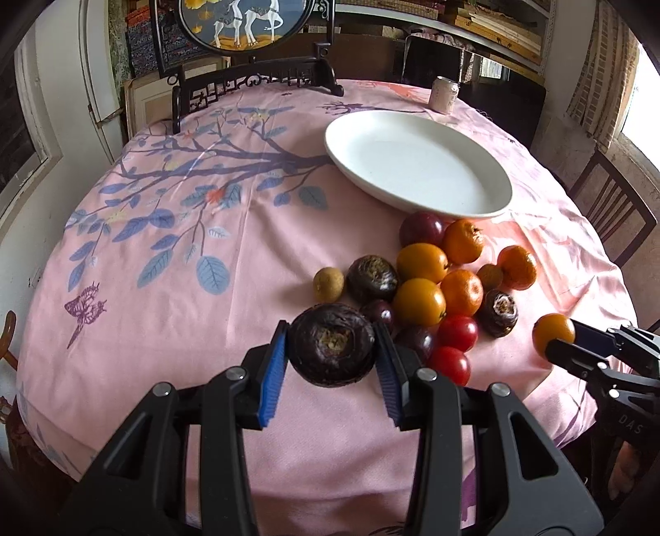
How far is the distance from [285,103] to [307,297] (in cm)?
43.2

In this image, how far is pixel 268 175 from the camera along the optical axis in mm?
278

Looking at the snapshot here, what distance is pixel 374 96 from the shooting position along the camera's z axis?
51.5cm

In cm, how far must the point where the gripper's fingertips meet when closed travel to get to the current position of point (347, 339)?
2.7

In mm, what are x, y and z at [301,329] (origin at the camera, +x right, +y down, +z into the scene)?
(-12, 29, 106)

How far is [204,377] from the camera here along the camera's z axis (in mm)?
143

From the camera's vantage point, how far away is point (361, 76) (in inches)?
39.08

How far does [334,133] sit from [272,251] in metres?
0.18

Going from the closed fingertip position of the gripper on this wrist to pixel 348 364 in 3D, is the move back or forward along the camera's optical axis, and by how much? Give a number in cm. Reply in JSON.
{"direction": "back", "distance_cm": 3.2}

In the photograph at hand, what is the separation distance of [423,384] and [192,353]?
0.15 m

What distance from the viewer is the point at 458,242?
19.8 cm

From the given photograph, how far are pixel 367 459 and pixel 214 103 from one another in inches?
25.56

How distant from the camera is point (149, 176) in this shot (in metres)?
0.29

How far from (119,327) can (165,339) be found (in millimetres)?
53

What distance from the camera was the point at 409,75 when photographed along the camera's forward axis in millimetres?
2282

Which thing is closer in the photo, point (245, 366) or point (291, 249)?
point (245, 366)

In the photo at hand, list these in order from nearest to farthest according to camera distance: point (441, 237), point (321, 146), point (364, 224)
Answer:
point (441, 237)
point (364, 224)
point (321, 146)

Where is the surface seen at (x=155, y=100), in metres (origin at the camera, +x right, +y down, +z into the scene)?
(-0.921, -0.848, 0.893)

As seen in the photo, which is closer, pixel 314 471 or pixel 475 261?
pixel 314 471

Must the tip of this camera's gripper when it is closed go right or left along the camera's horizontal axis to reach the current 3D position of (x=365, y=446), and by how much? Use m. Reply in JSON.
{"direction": "right", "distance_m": 0.021}

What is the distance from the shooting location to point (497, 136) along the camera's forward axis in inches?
16.73

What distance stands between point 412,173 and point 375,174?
0.05m

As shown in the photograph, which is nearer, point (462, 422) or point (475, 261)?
point (462, 422)

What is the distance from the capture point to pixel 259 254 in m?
0.21

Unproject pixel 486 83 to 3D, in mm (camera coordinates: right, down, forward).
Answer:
(1433, -1625, 1552)

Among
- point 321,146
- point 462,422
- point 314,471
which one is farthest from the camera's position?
point 321,146

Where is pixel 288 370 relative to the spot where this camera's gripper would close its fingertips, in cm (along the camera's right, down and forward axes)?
(-2.6, 3.5, 2.1)
